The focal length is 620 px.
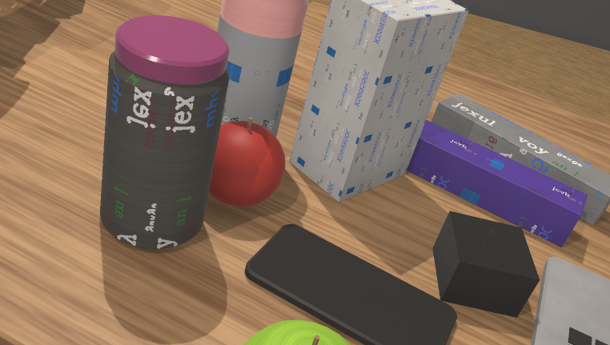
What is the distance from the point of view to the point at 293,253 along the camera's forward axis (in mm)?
453

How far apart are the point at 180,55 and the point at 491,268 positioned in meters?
0.257

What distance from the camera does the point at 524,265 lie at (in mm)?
452

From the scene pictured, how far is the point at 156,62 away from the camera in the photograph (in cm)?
35.2

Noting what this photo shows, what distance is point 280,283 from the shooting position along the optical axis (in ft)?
1.394

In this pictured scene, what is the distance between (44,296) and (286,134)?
0.938ft

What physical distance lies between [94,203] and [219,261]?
104 millimetres

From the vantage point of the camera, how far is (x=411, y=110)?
52.7 cm

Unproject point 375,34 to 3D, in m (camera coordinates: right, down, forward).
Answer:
(0.052, -0.101, 0.457)

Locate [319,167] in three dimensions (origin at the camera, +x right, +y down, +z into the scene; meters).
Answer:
(0.013, -0.004, 0.537)

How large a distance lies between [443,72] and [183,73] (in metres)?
0.255

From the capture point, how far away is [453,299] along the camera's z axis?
1.505ft

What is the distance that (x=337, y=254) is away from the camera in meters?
0.463

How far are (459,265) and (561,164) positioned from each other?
228 mm

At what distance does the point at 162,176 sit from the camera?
0.394 m

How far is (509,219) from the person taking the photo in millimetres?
566

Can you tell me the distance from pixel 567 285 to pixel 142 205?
0.331 m

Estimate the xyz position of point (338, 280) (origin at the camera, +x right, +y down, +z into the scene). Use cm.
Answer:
(2.3, 7.6, 44.1)
